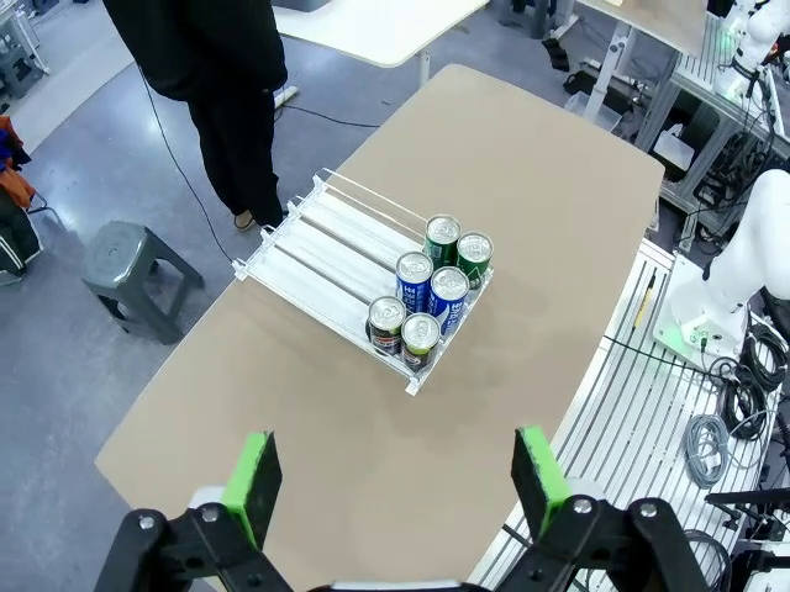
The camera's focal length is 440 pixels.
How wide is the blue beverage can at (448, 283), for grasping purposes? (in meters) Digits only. 0.045
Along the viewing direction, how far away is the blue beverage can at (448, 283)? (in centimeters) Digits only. 59.1
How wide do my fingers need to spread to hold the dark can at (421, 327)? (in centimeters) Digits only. 4.2
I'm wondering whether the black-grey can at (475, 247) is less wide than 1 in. no
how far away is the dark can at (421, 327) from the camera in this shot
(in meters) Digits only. 0.583
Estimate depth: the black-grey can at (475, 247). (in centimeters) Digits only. 61.7
